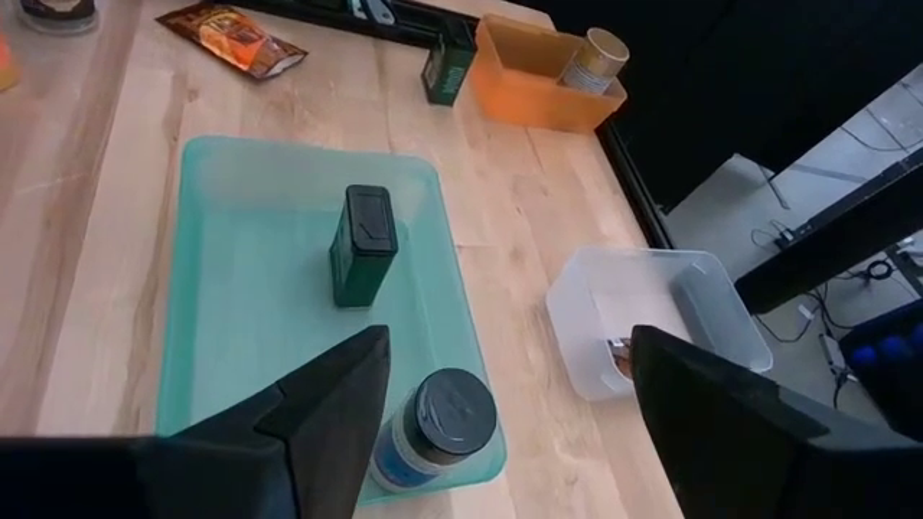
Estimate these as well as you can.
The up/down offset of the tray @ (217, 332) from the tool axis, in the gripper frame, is 103 mm down.
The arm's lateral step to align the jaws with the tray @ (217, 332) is 182 mm left.
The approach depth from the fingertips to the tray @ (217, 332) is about 186 mm.
